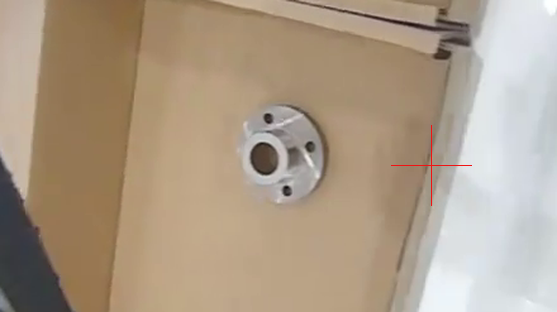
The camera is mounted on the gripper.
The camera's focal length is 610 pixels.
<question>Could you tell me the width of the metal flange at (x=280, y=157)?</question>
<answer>0.047 m</answer>
